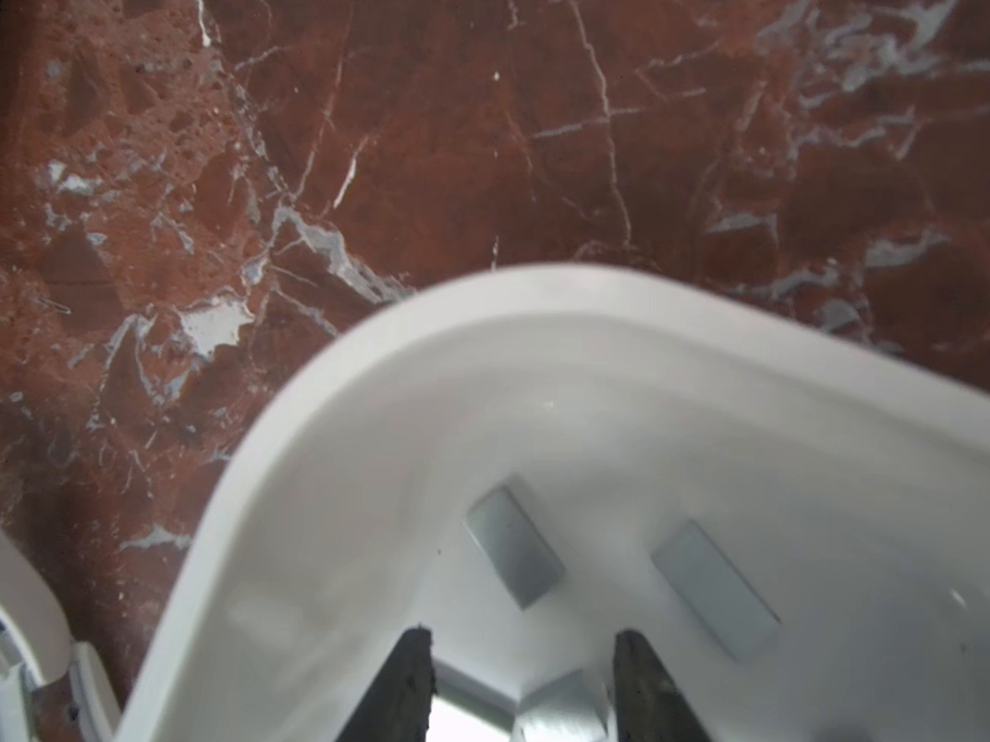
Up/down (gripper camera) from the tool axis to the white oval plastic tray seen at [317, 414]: Up
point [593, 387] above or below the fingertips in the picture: Above
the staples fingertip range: 1 in
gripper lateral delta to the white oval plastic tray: Left by 1 in
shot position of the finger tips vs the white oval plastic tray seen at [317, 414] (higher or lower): Lower
